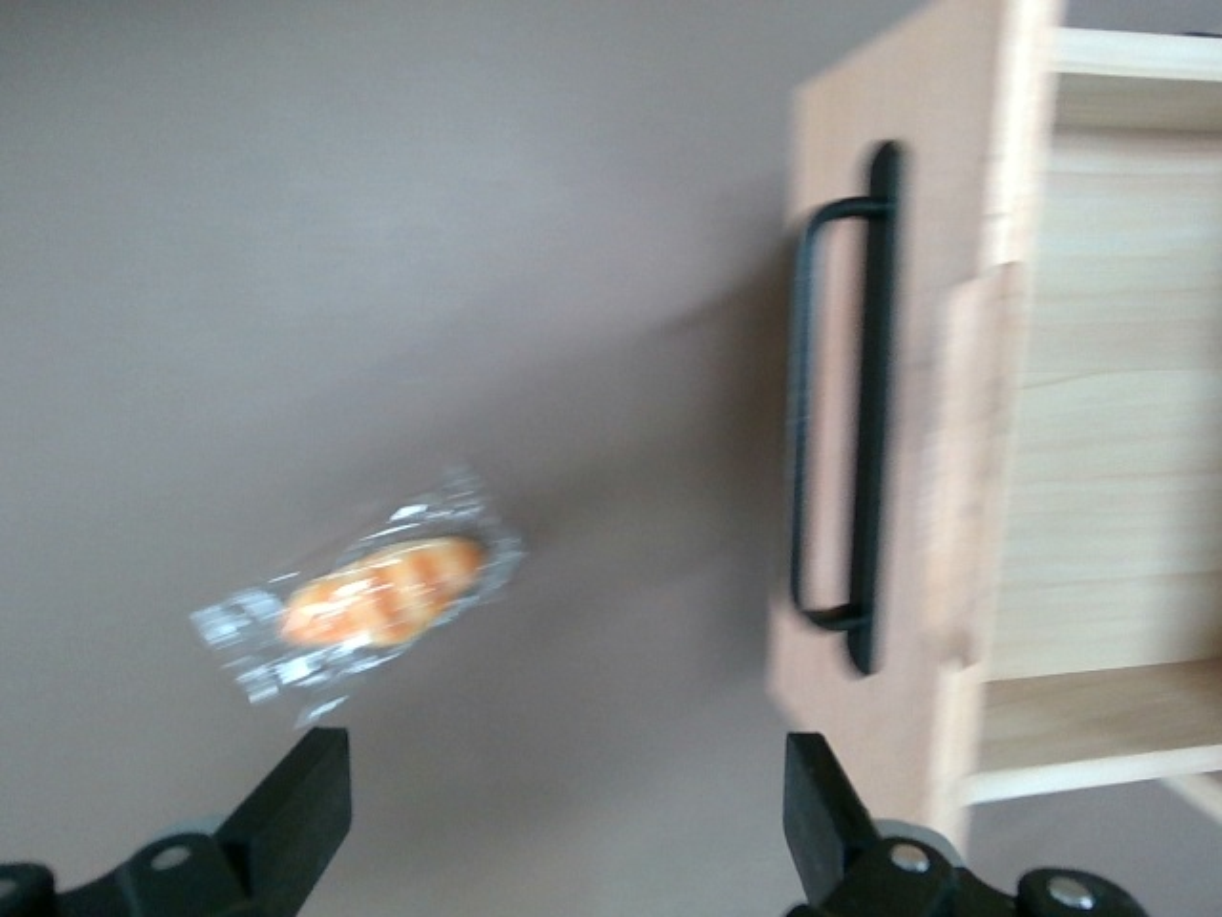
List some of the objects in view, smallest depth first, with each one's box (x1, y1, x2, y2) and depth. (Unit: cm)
- wooden cabinet: [769, 0, 1222, 841]; 41.8 cm
- packaged bread: [191, 474, 523, 728]; 47.3 cm

